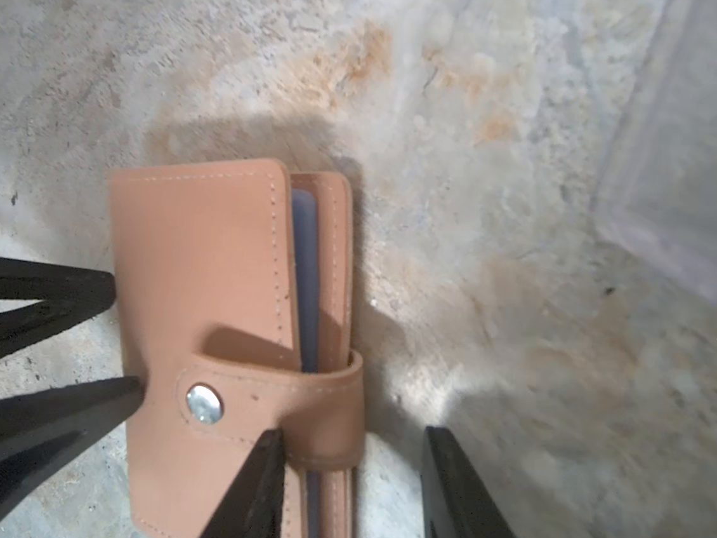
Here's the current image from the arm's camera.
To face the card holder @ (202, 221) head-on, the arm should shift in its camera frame up.
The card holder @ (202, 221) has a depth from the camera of four inches.
